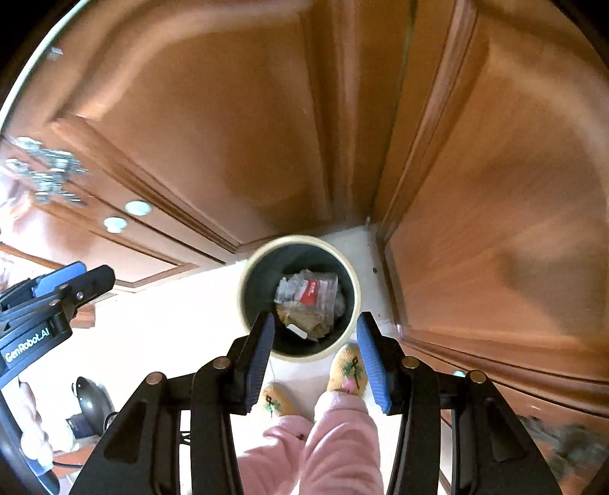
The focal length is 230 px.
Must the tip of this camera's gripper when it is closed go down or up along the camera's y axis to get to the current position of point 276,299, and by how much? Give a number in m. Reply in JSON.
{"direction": "down", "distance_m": 0.058}

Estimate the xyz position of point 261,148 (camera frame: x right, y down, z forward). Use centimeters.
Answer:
(-6.5, -14.1, 26.5)

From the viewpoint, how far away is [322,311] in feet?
1.788

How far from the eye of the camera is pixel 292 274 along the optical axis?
57.6 cm

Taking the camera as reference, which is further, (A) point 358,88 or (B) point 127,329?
(B) point 127,329

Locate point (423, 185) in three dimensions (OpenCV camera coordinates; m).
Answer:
(0.126, -0.087, 0.238)

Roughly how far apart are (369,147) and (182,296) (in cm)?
71.3

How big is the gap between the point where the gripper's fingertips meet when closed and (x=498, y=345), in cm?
15.2

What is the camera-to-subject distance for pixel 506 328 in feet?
0.413

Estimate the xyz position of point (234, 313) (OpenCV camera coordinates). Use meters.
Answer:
(-0.239, 0.158, 0.673)

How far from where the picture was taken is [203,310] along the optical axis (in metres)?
0.684

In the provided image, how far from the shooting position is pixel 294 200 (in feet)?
1.390

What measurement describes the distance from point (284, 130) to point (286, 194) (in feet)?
0.523

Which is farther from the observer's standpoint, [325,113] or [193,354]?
[193,354]

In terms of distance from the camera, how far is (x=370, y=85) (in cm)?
19.2

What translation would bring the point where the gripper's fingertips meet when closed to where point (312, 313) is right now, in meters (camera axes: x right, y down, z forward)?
(-0.002, 0.088, 0.420)

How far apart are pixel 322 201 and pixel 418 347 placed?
32.7cm

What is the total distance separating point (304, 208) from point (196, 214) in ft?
0.691

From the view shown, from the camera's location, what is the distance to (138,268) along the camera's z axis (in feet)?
1.663

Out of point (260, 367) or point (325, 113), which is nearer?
point (260, 367)

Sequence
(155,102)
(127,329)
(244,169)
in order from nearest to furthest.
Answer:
1. (155,102)
2. (244,169)
3. (127,329)

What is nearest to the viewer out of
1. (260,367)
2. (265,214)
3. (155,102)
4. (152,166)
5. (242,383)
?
(242,383)

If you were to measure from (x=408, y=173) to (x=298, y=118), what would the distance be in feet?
0.503

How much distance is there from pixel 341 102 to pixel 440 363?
1.128 feet

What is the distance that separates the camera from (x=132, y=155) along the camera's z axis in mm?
186

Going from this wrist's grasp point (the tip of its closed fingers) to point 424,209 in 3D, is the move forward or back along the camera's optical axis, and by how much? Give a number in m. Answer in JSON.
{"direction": "forward", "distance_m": 0.126}

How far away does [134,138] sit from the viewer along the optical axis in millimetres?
166
